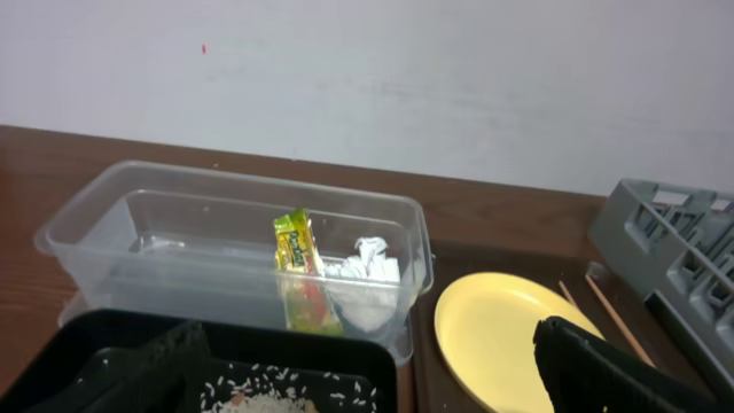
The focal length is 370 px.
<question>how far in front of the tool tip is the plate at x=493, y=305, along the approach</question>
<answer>Estimated 26.4 cm.</answer>
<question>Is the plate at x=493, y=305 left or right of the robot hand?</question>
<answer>Right, judging by the image.</answer>
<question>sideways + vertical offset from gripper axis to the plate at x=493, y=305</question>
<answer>You'd move 14.3 cm right and 21.8 cm down.</answer>
